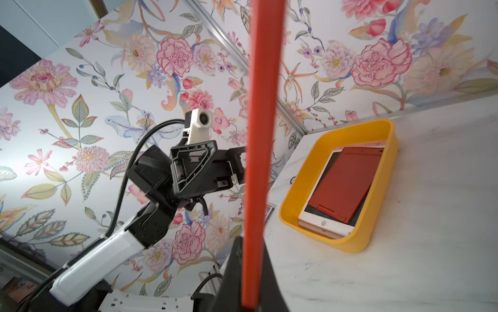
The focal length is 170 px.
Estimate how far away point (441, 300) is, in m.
0.247
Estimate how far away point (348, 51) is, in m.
0.543
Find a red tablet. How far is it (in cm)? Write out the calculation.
Location: (341, 191)
Opposite edges: (327, 214), (367, 147)
Size in pixels = √((367 − 327)² + (214 − 147)²) = 78 px
Real size ≈ 22.5 cm
Depth = focal length × real size ÷ size in pixels = 170 × 22.5 ÷ 78 = 49.0 cm
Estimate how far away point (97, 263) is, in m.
0.287
